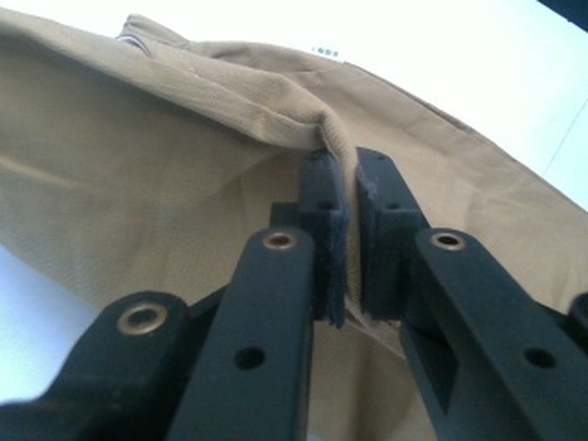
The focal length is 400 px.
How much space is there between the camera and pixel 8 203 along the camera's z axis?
0.548ft

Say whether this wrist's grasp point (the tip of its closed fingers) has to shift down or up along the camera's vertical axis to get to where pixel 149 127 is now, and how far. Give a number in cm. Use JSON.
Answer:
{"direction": "up", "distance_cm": 3.6}

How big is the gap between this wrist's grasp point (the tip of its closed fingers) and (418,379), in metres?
0.049

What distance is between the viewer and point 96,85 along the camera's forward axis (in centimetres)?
17.4

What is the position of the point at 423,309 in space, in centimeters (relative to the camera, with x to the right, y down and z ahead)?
(2.6, 1.8, 7.8)

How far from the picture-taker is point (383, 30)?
29.8 cm

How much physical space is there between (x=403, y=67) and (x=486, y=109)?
0.067m

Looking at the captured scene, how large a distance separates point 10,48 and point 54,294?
0.339 ft

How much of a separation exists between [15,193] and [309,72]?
6.41 inches

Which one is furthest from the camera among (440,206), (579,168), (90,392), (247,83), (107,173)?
(579,168)

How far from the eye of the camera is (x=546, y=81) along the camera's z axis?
31.0 centimetres

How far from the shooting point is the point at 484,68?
301mm

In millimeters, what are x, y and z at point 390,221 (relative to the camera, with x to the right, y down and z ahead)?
(21, 0, 86)

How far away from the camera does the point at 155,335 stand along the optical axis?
6.2 centimetres

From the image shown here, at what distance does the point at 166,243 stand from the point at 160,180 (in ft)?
0.092

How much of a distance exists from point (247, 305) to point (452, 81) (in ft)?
0.915

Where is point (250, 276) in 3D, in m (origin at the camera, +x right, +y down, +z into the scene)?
(-0.007, 0.010, 0.071)

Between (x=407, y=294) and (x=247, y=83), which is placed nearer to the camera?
(x=407, y=294)

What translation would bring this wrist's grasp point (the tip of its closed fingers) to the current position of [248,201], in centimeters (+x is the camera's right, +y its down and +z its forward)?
(-3.0, -0.4, 7.2)

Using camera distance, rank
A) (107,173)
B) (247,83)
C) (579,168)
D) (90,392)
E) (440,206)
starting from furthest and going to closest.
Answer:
(579,168) → (440,206) → (107,173) → (247,83) → (90,392)

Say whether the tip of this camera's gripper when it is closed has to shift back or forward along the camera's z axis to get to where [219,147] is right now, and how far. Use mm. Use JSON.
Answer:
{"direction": "forward", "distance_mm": 70}

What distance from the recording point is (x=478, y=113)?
10.82 inches

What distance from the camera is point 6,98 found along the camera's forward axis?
17.2 centimetres

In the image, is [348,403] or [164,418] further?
[348,403]

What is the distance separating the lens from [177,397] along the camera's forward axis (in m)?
0.062

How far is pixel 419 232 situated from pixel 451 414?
0.111 feet

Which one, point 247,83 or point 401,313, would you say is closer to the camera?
point 401,313
